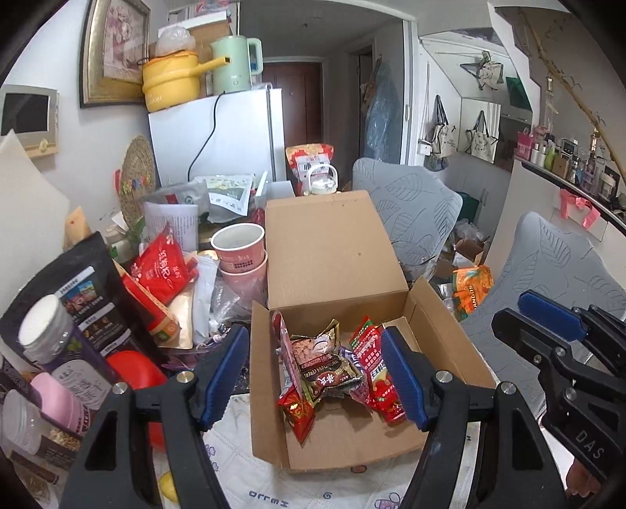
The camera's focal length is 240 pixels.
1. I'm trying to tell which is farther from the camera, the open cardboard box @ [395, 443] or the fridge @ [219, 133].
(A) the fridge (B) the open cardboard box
(A)
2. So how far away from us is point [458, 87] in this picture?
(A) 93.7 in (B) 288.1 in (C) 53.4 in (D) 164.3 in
(C)
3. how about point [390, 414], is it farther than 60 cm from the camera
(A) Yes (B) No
(B)
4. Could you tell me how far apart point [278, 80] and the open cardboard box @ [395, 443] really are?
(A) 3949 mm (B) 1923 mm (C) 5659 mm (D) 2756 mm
(A)
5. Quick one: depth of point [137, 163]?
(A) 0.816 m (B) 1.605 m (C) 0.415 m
(C)
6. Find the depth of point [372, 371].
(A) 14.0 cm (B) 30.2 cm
(B)
